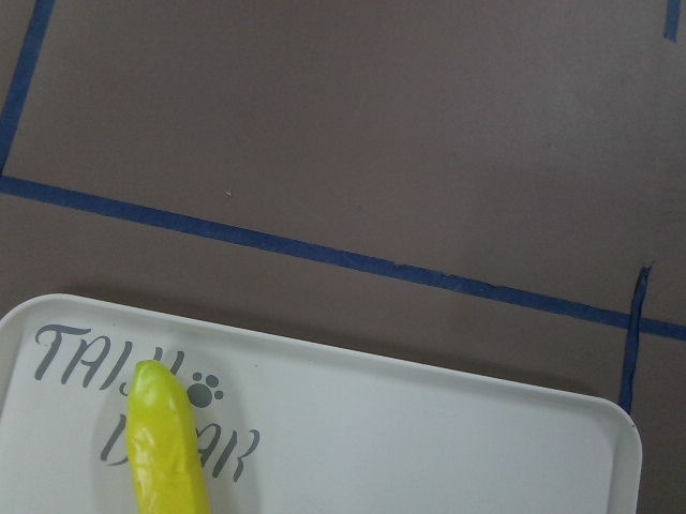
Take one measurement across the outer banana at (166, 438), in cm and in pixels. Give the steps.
Real size: about 3.3 cm
Edges: (127, 446), (195, 433)
Apparent size = sqrt((195 - 127)^2 + (446 - 433)^2) = 69 px
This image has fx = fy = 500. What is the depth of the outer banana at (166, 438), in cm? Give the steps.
Distance = focal length * real size / apparent size = 500 * 3.3 / 69 = 23.9 cm
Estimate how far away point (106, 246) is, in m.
0.281
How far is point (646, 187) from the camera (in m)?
0.338
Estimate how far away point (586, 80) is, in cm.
33.9
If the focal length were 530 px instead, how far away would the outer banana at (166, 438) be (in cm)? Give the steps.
Distance = focal length * real size / apparent size = 530 * 3.3 / 69 = 25.3 cm
